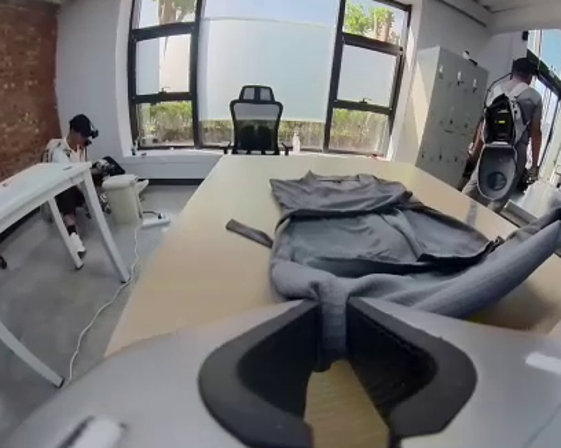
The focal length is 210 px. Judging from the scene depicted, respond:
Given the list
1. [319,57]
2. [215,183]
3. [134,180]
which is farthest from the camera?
[319,57]

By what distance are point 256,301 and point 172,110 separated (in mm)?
2903

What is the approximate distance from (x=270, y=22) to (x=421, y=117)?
2.093m

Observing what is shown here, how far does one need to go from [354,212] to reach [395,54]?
284.2 centimetres

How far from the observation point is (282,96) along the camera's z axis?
7.516ft

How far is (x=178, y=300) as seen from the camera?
29.8 centimetres

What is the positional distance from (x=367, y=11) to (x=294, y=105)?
5.128 ft

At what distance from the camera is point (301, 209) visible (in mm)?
467

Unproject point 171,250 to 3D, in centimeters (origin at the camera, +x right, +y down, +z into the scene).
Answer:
(-20.8, 5.3, 39.0)

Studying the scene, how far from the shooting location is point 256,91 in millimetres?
1833

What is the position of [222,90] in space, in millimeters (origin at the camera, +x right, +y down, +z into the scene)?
(-775, -1594, 2245)

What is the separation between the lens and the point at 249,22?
180.1 centimetres

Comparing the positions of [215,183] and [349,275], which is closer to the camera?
[349,275]

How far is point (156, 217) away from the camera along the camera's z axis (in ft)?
6.128

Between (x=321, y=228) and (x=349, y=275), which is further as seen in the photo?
(x=321, y=228)

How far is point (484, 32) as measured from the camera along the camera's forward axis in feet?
4.059

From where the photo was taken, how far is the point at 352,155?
2560 mm

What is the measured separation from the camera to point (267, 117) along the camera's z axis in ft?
6.335

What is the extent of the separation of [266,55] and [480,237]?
2.711 metres

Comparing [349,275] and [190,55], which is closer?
[349,275]

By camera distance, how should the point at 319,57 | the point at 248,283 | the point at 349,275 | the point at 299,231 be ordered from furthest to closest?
1. the point at 319,57
2. the point at 299,231
3. the point at 248,283
4. the point at 349,275

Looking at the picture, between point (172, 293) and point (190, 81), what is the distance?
2697 millimetres

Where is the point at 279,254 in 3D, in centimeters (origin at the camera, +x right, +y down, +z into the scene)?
(-0.2, 5.2, 35.1)
